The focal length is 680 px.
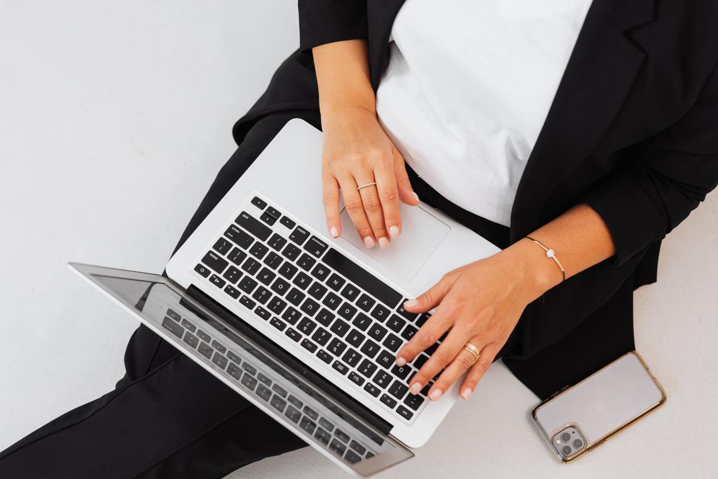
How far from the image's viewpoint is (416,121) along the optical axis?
0.93 meters

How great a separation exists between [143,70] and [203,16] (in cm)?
19

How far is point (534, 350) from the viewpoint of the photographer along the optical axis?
1.03 metres

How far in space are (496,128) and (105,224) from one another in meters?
0.86

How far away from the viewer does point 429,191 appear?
3.31ft

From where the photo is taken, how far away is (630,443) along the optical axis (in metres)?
1.21

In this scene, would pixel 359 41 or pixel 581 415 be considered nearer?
pixel 359 41

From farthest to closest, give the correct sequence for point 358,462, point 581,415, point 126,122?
point 126,122, point 581,415, point 358,462

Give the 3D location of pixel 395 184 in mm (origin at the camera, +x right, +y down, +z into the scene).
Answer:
(49, -72, 901)

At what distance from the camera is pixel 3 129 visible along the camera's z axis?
1442 mm

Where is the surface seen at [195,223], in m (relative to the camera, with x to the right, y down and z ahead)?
(-0.24, -0.02, 1.02)

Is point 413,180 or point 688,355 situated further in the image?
point 688,355

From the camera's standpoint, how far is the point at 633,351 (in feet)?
4.03

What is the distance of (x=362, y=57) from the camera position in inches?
39.5

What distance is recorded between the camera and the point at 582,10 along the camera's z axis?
760 mm

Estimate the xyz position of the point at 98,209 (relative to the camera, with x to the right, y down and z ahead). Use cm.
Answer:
(-52, -6, 139)

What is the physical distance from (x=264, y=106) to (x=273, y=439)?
519mm

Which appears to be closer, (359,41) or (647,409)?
(359,41)

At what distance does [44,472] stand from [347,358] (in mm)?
475

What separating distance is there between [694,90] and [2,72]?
4.49ft

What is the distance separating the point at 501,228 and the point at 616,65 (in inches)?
12.4

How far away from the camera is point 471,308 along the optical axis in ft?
2.82

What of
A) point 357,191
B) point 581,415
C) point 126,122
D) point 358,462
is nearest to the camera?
point 358,462
